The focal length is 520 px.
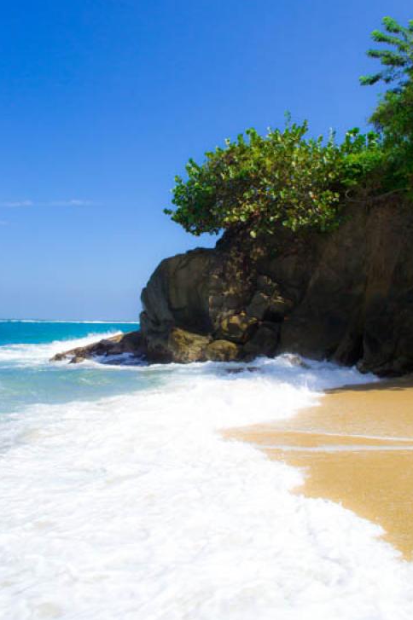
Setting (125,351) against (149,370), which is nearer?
(149,370)

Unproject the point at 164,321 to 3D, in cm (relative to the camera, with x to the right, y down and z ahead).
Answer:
(-152, 40, 1865)

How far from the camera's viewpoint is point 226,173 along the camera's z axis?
1627cm

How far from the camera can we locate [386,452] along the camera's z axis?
5.17 metres

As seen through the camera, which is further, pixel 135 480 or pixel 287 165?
pixel 287 165

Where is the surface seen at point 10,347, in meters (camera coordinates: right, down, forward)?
(-12.61, 2.42, 33.38)

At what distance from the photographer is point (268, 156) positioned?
51.7 ft

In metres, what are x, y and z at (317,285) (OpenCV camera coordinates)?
(3.32, -0.74, 15.40)

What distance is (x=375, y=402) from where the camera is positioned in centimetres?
889

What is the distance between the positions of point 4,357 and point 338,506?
23.1 metres

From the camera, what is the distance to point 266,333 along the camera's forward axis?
15702 millimetres

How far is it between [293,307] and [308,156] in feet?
14.9

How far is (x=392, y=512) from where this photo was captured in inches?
138

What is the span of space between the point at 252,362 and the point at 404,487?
11.1 meters

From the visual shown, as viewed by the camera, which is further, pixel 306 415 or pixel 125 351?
pixel 125 351

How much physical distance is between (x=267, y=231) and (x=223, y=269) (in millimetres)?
1969

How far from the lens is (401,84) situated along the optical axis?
14.1 metres

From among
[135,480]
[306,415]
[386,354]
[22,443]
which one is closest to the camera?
[135,480]

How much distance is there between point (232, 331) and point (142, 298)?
16.3 feet

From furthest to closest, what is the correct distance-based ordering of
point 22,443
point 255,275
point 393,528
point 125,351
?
point 125,351 → point 255,275 → point 22,443 → point 393,528

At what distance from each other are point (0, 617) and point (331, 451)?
12.0ft

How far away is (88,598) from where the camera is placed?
2.47 metres

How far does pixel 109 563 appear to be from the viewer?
2821 mm
